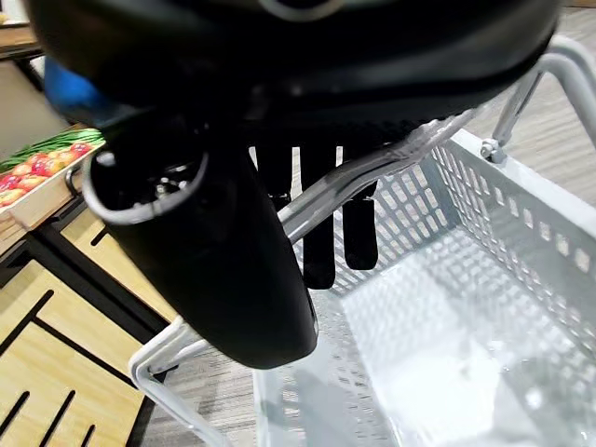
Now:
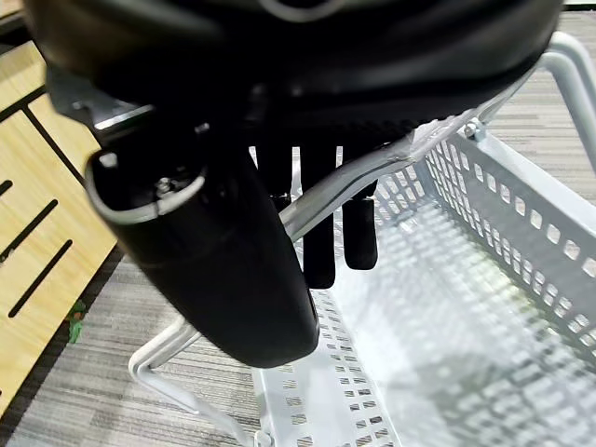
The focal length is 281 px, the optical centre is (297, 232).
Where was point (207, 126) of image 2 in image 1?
on the gripper
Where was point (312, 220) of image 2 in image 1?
moved
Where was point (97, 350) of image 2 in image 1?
out of view
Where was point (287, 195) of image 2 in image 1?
on the gripper
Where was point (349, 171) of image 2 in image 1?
moved
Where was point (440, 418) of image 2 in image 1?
out of view
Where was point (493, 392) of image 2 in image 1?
out of view
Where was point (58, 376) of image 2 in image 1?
out of view
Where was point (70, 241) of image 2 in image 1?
[90, 424]
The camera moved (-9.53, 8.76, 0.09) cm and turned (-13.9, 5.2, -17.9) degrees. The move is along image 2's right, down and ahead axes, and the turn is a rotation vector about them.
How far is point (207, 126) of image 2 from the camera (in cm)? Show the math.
Match in image 1: it moves with the camera, so can't triangulate
Depth by eye ≈ 5.5 cm
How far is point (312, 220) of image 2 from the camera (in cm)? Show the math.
Match in image 1: it moved, so can't triangulate
Depth by eye ≈ 9.5 cm
